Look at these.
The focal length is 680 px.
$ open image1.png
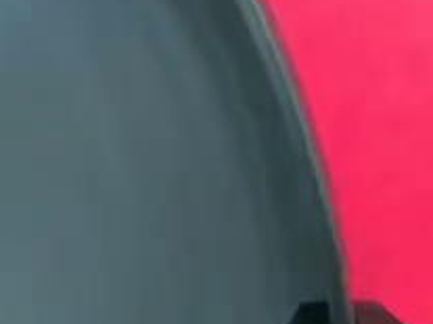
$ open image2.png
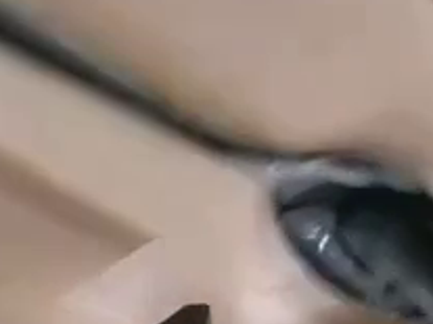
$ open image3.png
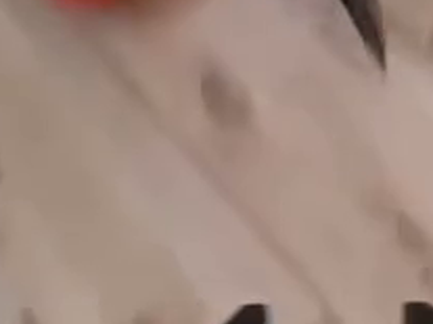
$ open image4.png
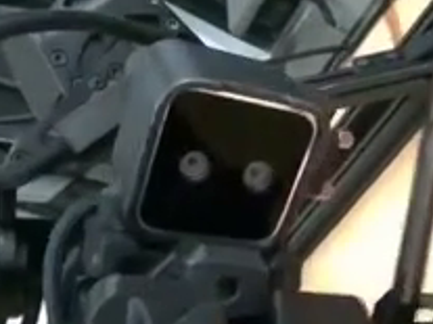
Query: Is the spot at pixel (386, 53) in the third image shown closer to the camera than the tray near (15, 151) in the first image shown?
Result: No
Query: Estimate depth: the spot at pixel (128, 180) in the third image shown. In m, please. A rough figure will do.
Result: Approx. 0.33 meters
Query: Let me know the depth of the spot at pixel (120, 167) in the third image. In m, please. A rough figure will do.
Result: Approx. 0.34 meters
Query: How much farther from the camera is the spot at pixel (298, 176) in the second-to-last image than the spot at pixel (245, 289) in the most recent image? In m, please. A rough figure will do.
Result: 0.12 meters
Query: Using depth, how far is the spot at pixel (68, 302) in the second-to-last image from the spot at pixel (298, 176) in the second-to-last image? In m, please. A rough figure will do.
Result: Approx. 0.15 meters
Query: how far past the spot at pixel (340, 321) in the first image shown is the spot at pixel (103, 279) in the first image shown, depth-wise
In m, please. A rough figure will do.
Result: Approx. 0.04 meters
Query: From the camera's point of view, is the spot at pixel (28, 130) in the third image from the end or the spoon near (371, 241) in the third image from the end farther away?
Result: The spoon near (371, 241) in the third image from the end
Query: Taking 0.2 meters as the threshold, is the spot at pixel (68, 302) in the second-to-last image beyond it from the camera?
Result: Yes
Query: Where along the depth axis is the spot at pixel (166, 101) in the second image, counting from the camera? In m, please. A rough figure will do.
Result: Approx. 0.14 meters
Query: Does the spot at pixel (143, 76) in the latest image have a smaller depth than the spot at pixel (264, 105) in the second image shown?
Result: No
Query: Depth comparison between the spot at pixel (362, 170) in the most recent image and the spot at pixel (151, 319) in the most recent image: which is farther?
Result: The spot at pixel (362, 170) in the most recent image
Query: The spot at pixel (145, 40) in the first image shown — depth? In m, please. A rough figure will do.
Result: Approx. 0.12 meters
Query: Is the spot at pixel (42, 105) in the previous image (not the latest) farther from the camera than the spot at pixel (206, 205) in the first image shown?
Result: Yes
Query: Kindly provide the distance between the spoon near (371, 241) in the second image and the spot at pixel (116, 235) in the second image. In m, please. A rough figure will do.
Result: Approx. 0.07 meters
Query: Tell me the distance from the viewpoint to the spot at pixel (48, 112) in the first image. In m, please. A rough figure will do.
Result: Approx. 0.13 meters
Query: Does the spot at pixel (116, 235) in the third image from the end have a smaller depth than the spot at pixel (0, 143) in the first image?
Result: No
